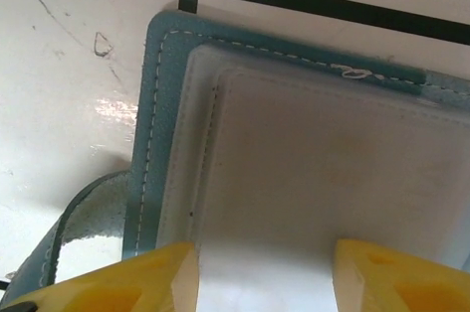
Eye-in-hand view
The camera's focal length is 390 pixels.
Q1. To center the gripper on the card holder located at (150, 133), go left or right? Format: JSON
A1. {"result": "left"}

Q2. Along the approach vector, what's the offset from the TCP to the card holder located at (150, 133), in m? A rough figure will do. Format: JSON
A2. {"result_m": 0.01}

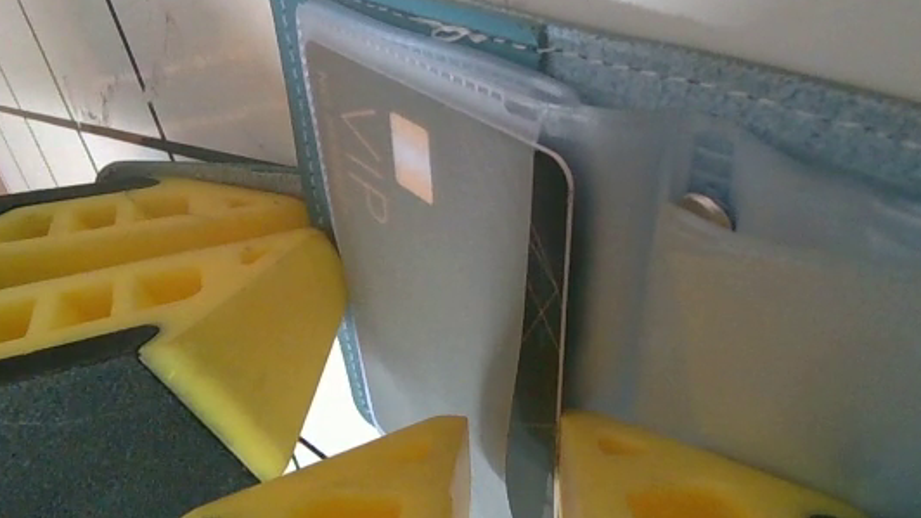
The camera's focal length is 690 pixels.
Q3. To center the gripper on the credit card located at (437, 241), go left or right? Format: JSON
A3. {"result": "left"}

